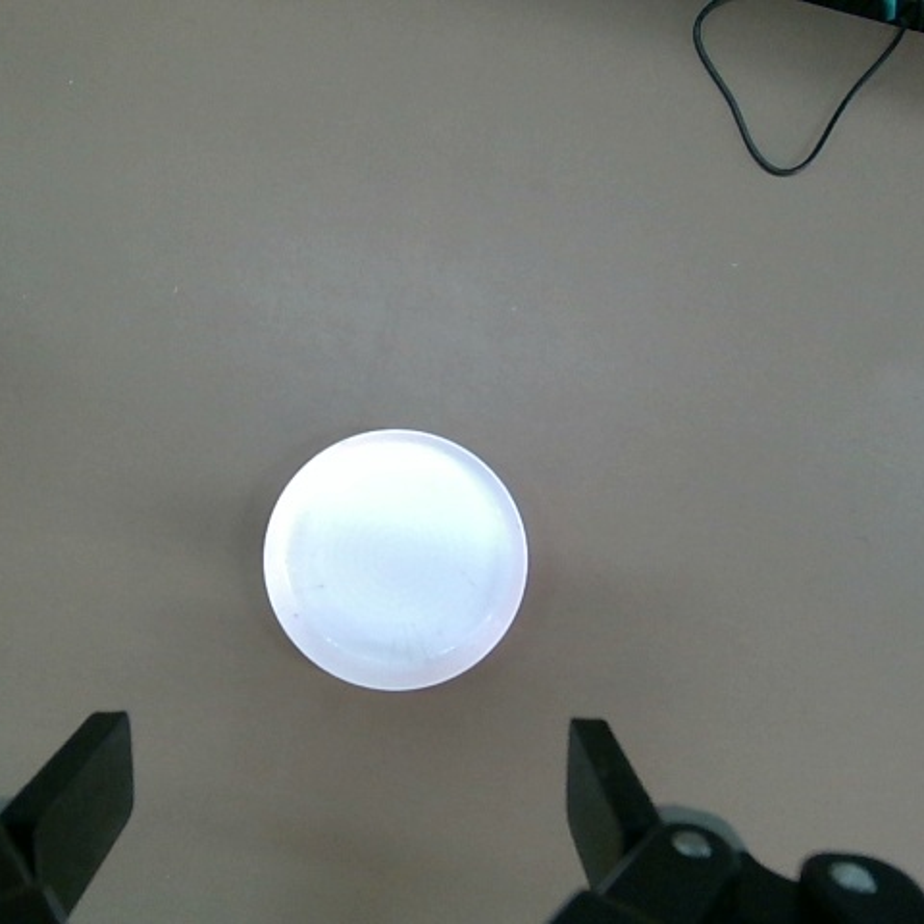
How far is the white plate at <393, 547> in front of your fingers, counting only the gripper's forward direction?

About 36.8 centimeters

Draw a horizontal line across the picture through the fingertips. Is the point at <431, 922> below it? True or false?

True

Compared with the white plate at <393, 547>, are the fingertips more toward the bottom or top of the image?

Bottom

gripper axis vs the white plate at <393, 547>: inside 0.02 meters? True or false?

False

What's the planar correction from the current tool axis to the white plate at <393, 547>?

Right: 0.6 centimeters, then down: 4.2 centimeters

